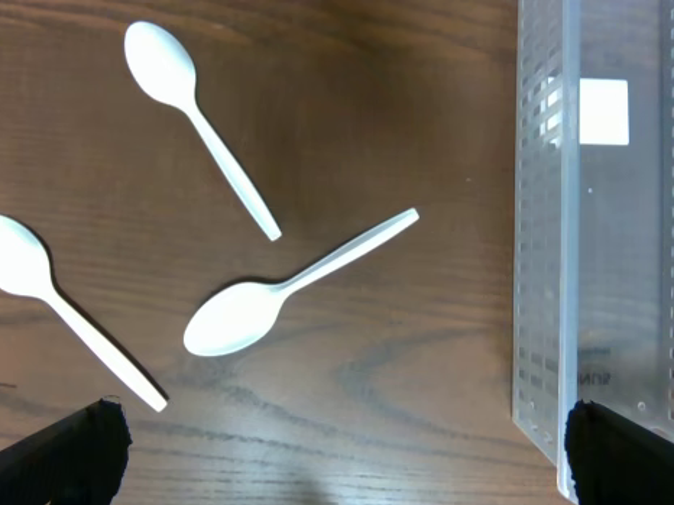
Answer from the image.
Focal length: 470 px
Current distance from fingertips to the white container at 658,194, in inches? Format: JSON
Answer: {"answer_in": 12.8}
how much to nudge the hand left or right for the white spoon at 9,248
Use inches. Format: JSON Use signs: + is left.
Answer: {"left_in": 8.3}
